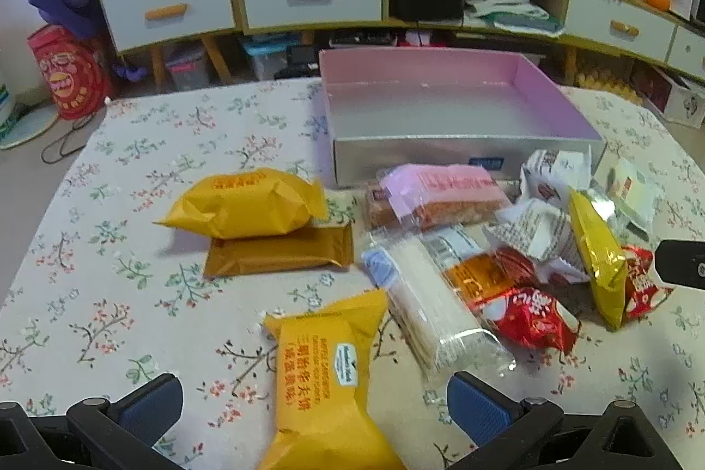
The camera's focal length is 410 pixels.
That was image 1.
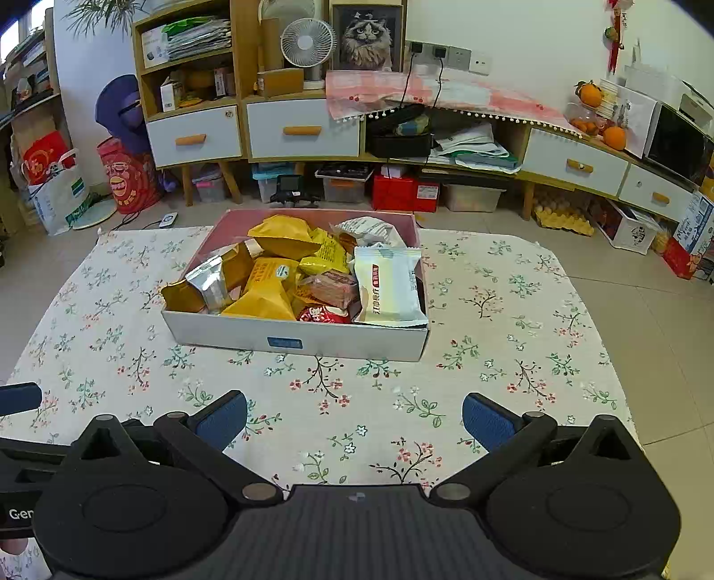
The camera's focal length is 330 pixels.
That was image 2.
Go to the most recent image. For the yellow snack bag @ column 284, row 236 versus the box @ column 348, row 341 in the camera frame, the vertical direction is up.
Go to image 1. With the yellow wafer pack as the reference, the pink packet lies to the right in the picture.
